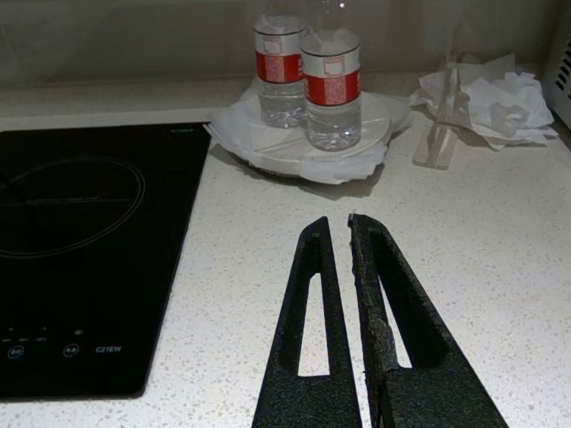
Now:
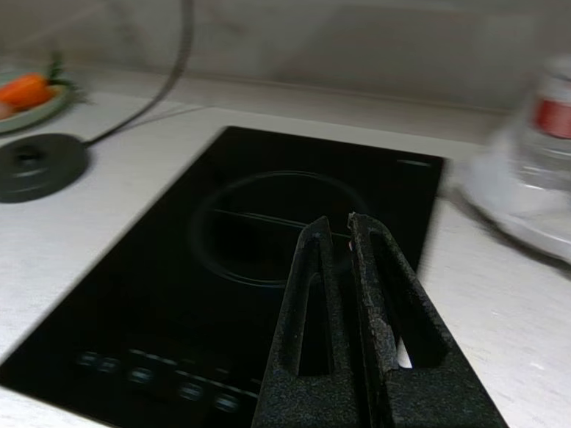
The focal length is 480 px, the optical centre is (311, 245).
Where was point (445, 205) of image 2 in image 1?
[210, 159]
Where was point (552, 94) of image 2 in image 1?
[261, 48]
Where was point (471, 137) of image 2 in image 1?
[231, 102]
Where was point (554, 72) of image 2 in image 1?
[259, 30]
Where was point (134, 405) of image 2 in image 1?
out of view
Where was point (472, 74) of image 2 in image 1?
[216, 47]
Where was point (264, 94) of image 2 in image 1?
[35, 96]
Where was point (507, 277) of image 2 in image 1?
[261, 200]
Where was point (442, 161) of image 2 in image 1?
[206, 125]
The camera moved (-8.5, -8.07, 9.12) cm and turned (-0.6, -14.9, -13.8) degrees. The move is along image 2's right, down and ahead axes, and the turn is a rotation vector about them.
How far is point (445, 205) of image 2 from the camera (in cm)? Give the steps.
Match in image 1: (210, 159)
Lens distortion: small
Corrected for the turn = (210, 159) rotated by (0.6, 14.9, 13.8) degrees = (359, 149)
Parallax in x = 359 - 445 = -86 px
Pixels from centre = 359 - 311 = 48 px
Depth = (focal length · move right - pixels from centre · move ahead) / parallax = (480 · (-8.5) - 48 · 9.12) / (-86) = (-4080 - 437.76) / (-86) = -4517.76 / (-86) = 52.5 cm
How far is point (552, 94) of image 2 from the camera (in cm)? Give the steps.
Match in image 1: (261, 48)
Lens distortion: small
Corrected for the turn = (261, 48) rotated by (0.6, 14.9, 13.8) degrees = (436, 47)
Parallax in x = 436 - 552 = -116 px
Pixels from centre = 436 - 311 = 125 px
Depth = (focal length · move right - pixels from centre · move ahead) / parallax = (480 · (-8.5) - 125 · 9.12) / (-116) = (-4080 - 1140) / (-116) = -5220 / (-116) = 45.0 cm
